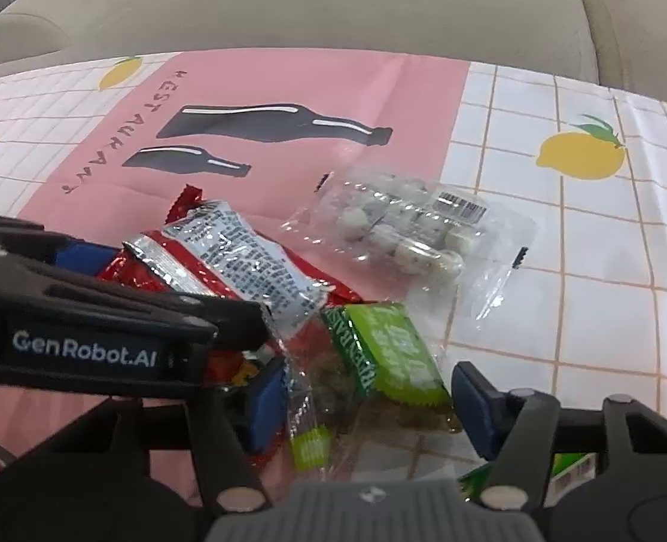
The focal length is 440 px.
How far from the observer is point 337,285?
168 mm

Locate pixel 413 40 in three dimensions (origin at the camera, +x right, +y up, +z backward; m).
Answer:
(0.069, 0.211, -0.370)

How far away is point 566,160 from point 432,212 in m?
0.11

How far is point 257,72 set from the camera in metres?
0.35

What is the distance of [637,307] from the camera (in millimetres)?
178

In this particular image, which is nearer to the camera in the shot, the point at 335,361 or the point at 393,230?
the point at 335,361

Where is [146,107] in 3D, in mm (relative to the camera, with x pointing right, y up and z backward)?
(-162, 138, -345)

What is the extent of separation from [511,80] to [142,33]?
0.46 metres

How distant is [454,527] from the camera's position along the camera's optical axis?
0.160ft

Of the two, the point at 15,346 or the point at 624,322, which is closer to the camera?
the point at 15,346

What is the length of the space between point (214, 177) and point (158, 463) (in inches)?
6.85

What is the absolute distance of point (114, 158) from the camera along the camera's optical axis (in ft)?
0.99

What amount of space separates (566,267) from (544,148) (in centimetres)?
9.6

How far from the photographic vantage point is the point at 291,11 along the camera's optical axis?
435 mm

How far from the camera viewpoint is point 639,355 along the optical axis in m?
0.16

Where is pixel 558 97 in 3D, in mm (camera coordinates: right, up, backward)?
(166, 130, -288)

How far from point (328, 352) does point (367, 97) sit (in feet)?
0.72

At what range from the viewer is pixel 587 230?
0.21 m

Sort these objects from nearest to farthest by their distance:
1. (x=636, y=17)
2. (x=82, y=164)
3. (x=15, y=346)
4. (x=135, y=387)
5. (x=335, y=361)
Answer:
(x=15, y=346), (x=135, y=387), (x=335, y=361), (x=82, y=164), (x=636, y=17)

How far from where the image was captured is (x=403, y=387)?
4.80 inches

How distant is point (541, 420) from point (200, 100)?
0.34 m

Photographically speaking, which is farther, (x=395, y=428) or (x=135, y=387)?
(x=395, y=428)

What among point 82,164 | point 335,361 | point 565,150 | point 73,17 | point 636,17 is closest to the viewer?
point 335,361
